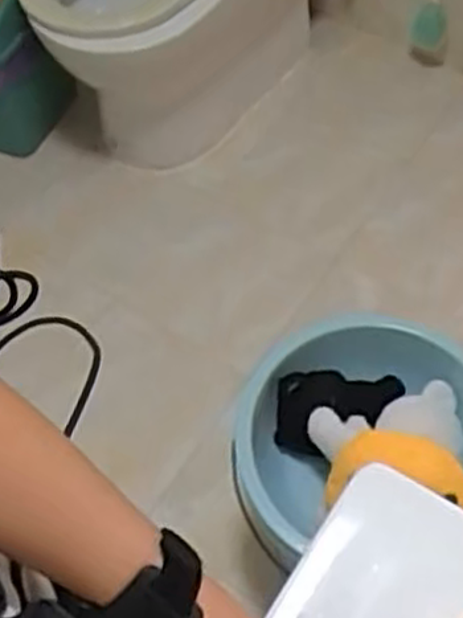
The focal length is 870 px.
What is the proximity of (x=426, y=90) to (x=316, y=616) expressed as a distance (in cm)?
138.0

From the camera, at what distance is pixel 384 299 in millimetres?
1470

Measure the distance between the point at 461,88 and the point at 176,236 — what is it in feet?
2.113

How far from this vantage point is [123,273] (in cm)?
161.1

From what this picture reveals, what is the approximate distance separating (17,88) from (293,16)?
22.99 inches

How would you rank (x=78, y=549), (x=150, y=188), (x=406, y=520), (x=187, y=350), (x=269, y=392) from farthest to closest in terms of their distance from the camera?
(x=150, y=188)
(x=187, y=350)
(x=269, y=392)
(x=406, y=520)
(x=78, y=549)

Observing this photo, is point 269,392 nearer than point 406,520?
No

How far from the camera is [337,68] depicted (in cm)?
180.8

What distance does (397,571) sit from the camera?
1.913 ft

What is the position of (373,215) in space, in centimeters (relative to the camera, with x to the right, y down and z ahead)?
(26.9, -17.7, 162.6)

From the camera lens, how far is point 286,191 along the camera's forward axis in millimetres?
1677

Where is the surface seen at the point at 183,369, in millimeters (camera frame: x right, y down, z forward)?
(-81, 100, 1498)

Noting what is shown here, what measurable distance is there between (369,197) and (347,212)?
0.191 ft

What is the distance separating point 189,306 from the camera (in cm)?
156.0

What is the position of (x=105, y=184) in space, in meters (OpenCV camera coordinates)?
(-0.249, -0.245, 1.700)

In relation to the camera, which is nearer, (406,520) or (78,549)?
(78,549)

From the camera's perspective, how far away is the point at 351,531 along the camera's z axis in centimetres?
59.0

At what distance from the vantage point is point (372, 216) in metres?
1.628

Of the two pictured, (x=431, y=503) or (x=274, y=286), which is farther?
(x=274, y=286)

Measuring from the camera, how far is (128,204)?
1675mm

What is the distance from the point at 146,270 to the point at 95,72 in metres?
0.373

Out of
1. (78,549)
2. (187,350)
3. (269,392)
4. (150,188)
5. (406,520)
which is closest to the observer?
(78,549)

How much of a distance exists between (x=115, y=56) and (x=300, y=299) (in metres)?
0.519
